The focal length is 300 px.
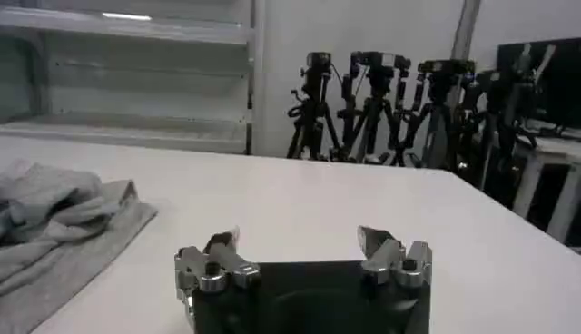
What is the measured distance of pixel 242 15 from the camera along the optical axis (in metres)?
1.316

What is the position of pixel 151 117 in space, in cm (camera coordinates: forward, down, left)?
(136.0, -25.0, 65.0)

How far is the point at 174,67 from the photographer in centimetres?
132.3

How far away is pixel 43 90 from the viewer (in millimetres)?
1294

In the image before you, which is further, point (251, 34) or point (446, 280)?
point (251, 34)

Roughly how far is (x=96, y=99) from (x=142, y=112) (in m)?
0.202

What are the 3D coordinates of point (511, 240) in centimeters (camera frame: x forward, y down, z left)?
(40.6, 9.2, -29.7)

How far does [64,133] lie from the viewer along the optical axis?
3.385 feet

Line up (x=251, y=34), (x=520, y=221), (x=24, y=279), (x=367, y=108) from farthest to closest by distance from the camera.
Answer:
1. (x=367, y=108)
2. (x=251, y=34)
3. (x=520, y=221)
4. (x=24, y=279)

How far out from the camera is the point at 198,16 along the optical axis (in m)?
1.300

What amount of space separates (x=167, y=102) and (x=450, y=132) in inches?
49.06

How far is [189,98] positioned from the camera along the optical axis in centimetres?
136.6

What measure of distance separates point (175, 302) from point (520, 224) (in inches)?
19.16

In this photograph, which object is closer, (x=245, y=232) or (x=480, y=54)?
(x=245, y=232)

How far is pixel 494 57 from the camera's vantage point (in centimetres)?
165.7

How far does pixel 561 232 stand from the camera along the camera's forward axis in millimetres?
1114

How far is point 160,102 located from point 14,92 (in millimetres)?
530

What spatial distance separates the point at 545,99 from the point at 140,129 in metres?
1.801

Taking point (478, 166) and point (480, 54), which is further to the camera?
point (480, 54)

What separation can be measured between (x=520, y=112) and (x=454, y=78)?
324 millimetres

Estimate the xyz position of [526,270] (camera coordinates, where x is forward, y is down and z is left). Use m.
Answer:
(0.342, 0.113, -0.267)

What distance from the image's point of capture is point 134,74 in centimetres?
131.9

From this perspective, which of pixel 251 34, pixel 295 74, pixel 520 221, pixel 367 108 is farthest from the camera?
pixel 295 74
